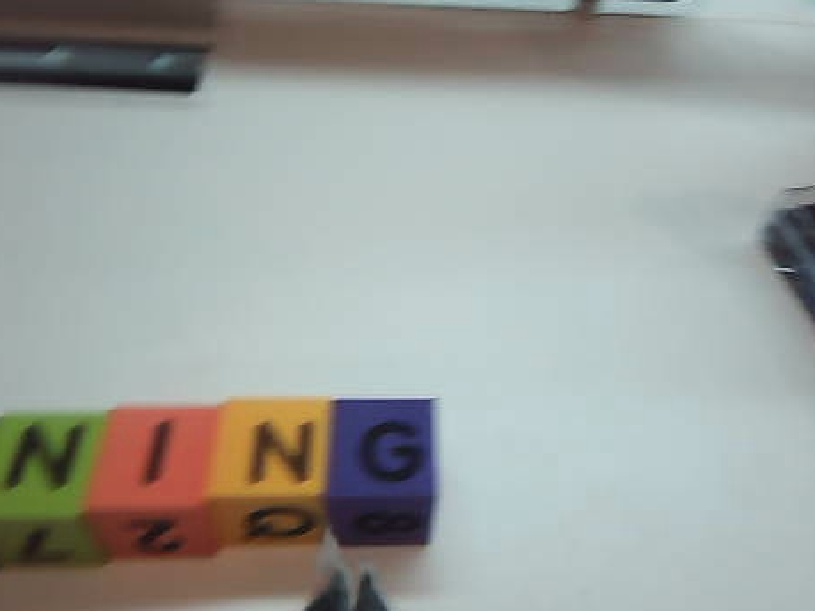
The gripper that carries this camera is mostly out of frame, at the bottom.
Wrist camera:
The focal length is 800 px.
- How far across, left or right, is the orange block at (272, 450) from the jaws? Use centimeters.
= left by 6.5
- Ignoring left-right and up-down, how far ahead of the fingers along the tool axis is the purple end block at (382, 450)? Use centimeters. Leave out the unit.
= 21.3
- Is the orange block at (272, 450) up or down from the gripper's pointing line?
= down
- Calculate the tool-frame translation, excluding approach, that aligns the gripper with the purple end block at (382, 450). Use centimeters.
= left by 1.5, then down by 17.9
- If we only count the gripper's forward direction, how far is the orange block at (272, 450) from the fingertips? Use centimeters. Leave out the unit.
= 21.0
